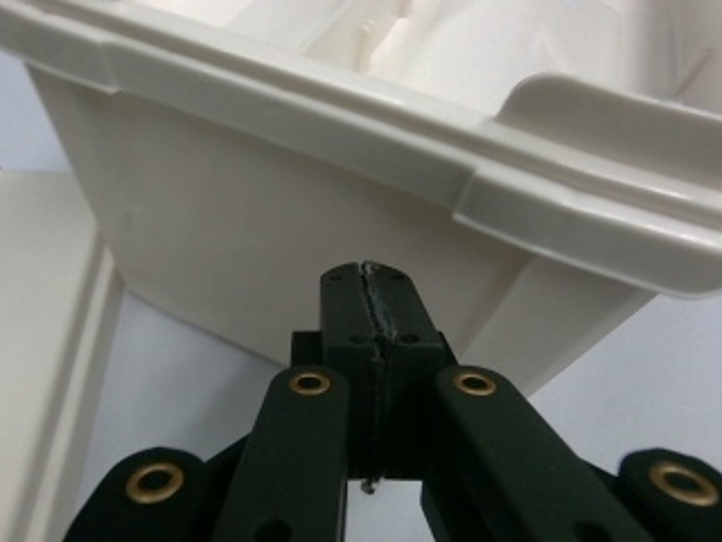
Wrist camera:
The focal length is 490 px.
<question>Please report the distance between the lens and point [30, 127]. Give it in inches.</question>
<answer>9.8 inches</answer>
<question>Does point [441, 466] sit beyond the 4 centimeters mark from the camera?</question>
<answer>yep</answer>
